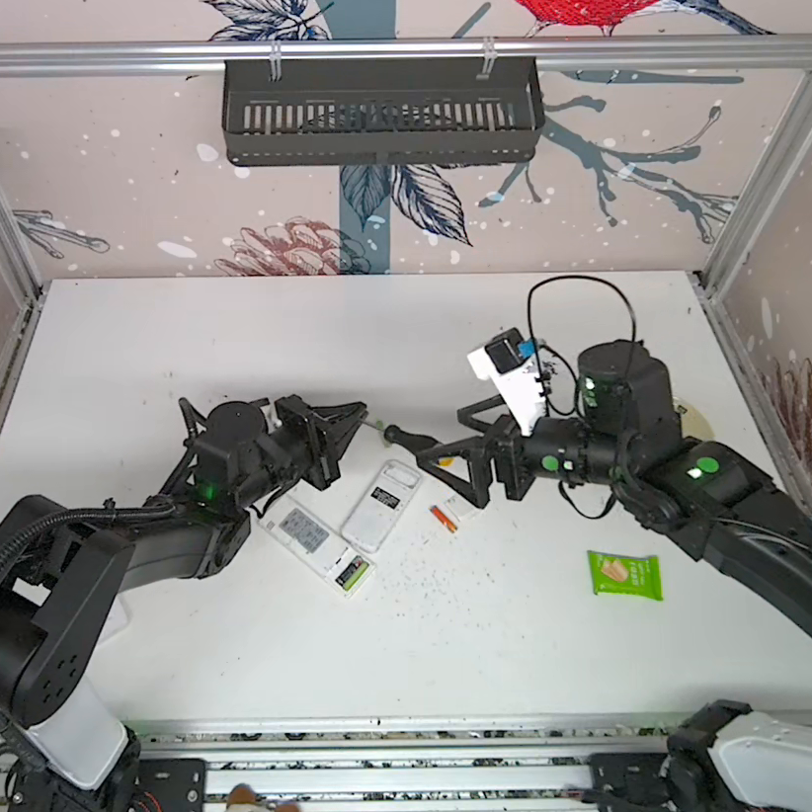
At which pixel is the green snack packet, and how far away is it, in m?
(611, 575), 0.890 m
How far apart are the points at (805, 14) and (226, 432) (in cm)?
89.5
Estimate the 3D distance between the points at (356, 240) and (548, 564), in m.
0.60
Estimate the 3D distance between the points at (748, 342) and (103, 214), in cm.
107.6
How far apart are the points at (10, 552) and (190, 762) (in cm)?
44.2
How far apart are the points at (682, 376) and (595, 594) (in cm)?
39.9
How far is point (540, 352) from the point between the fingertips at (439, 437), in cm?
15.1
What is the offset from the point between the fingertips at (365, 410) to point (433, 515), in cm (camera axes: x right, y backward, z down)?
9.4, -9.0, 14.7
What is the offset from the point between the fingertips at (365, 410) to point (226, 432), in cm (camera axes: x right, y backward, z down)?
-14.1, 15.9, 0.6
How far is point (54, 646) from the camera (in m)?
0.46
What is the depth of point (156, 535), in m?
0.58
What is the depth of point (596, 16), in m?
0.94
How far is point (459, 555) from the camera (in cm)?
91.9
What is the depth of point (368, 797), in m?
0.76
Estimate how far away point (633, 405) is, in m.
0.57
